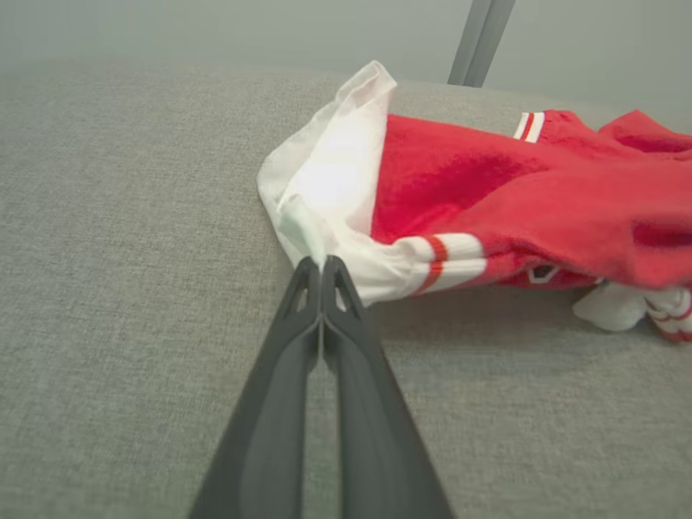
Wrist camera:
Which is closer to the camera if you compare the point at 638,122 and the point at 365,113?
The point at 365,113.
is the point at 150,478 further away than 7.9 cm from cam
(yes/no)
Yes.
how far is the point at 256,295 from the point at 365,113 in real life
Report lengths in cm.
9 cm.
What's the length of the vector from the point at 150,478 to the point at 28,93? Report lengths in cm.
32 cm.
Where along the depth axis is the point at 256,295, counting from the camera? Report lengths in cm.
15 cm.
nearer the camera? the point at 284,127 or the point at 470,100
The point at 284,127.
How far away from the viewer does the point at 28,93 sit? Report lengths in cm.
25 cm.
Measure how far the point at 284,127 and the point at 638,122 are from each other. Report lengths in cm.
27 cm.
